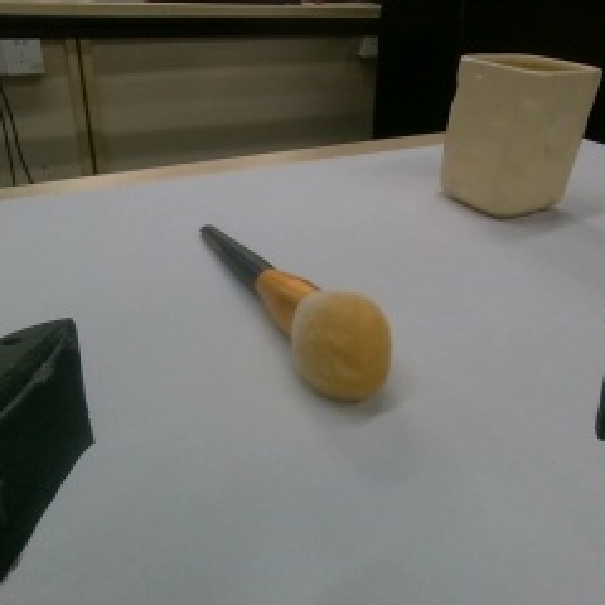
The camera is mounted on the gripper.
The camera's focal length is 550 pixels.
Q1. Suppose the frame were flipped horizontally; would the large makeup brush at pixel (334, 323) then be rightward of the cup at pixel (525, 94)?
A1. Yes.

Q2. Were the photo reflected across its horizontal midline, where would the cup at pixel (525, 94) end up, left or right?
A2. Right.

